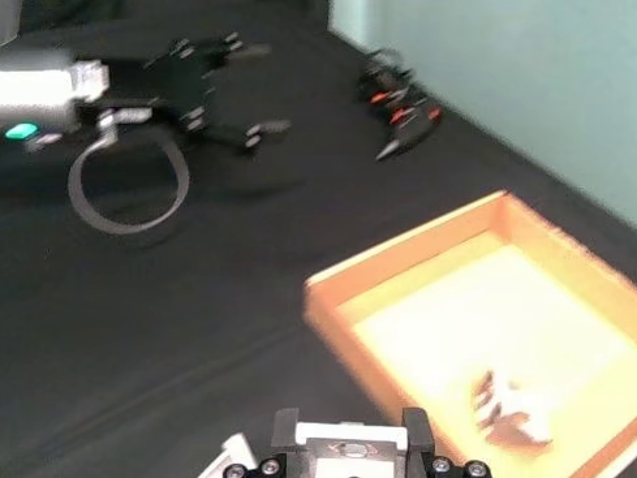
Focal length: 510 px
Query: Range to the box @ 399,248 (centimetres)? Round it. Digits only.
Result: 39
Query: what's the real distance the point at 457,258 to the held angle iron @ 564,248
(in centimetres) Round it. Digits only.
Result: Not in the image.
